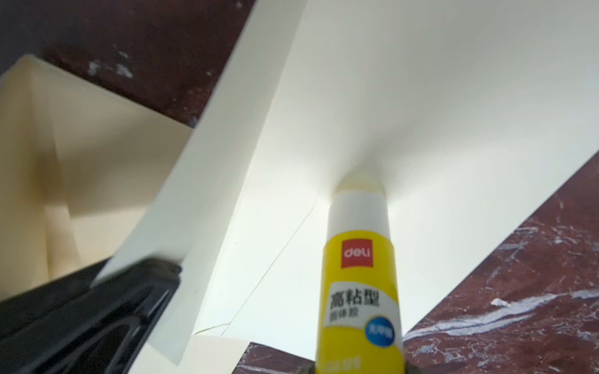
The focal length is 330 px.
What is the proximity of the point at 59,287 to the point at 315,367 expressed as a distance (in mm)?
66

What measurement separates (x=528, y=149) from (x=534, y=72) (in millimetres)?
27

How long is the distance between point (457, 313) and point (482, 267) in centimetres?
3.6

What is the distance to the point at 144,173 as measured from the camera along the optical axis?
14.6 cm

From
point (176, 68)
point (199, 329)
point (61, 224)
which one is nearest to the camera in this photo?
point (176, 68)

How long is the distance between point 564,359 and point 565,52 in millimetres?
181

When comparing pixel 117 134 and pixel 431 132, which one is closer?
pixel 431 132

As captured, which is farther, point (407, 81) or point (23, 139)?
point (23, 139)

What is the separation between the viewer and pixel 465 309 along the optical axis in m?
0.164

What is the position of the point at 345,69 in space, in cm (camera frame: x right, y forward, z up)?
(1.6, 10.7, 3.5)

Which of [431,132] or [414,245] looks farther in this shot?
[414,245]

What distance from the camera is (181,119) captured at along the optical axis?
13.0 centimetres

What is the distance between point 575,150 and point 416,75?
0.213ft

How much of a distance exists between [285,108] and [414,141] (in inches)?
1.87

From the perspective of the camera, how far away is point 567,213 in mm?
120

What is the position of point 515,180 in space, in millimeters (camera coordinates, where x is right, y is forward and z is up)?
(84, 116, 3)

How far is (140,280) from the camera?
94 mm

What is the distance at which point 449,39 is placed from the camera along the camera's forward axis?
0.095 m

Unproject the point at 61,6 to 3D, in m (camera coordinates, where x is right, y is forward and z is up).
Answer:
(-0.070, 0.115, 0.051)

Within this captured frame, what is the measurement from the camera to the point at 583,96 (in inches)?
3.74

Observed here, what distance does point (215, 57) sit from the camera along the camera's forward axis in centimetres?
11.4

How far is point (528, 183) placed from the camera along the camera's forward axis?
11.6 centimetres

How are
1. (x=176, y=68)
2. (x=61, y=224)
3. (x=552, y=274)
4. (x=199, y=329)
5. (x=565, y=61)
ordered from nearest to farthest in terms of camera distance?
(x=565, y=61) → (x=176, y=68) → (x=552, y=274) → (x=61, y=224) → (x=199, y=329)
